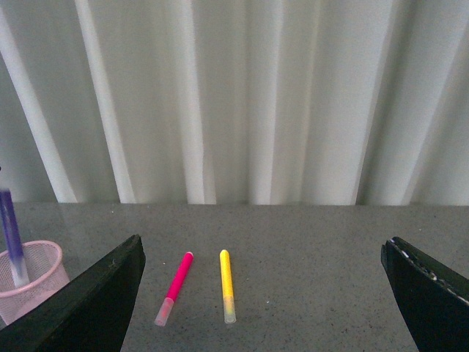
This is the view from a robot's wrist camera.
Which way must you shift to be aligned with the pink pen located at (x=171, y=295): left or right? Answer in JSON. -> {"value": "left"}
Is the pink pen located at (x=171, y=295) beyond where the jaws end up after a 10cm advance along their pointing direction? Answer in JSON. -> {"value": true}
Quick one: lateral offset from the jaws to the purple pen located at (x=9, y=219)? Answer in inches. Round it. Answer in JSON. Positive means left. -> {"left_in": 11}
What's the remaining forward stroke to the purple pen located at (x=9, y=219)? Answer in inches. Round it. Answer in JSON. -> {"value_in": 8}
